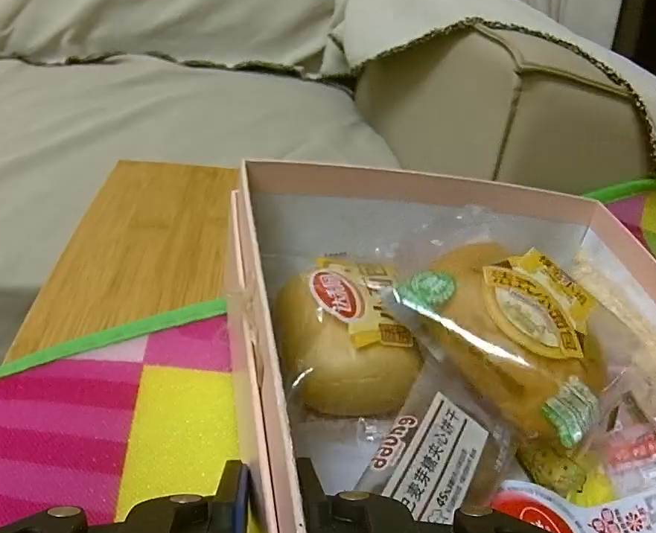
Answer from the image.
Input: In three-dimensional space, how far apart are the point at (300, 218) and the point at (613, 446)? I need it in centimeters. Use a full sentence.
Output: The 3D distance between the point at (300, 218) and the point at (613, 446) comes to 16.5cm.
Input: What depth does the camera see the point at (603, 348) at? I need it in centimeters. Use a full sentence.
Output: The point at (603, 348) lies at roughly 19.3cm from the camera.
Input: which is nearer, the point at (613, 446) or the point at (429, 91)
Use a full sentence.
Output: Between the point at (613, 446) and the point at (429, 91), the one closer to the camera is the point at (613, 446).
Input: Depth of the point at (210, 423) from the viewer? I need it in centimeters. Use a full sentence.
Output: The point at (210, 423) has a depth from the camera of 19.6cm.
Input: For this image, determine the depth of the point at (53, 355). I need it in centimeters. Use a full sentence.
Output: Seen from the camera, the point at (53, 355) lies at a depth of 21.3cm.
Input: Let me know the depth of the point at (300, 218). I need it in centimeters. Use a full sentence.
Output: Relative to the camera, the point at (300, 218) sits at a depth of 24.6cm.
Input: Give the depth of the point at (10, 137) relative to the camera. I need it in centimeters. Use a full sentence.
Output: Along the camera's viewing axis, the point at (10, 137) is 53.9cm out.
